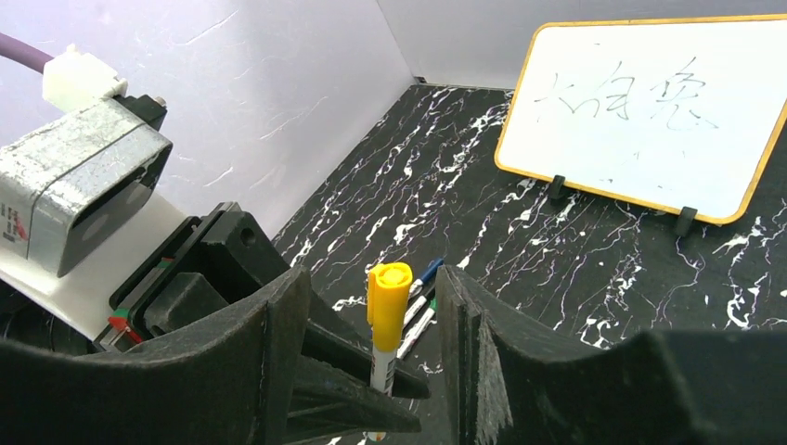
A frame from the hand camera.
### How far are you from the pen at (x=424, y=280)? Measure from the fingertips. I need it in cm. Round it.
40 cm

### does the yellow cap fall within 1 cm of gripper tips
no

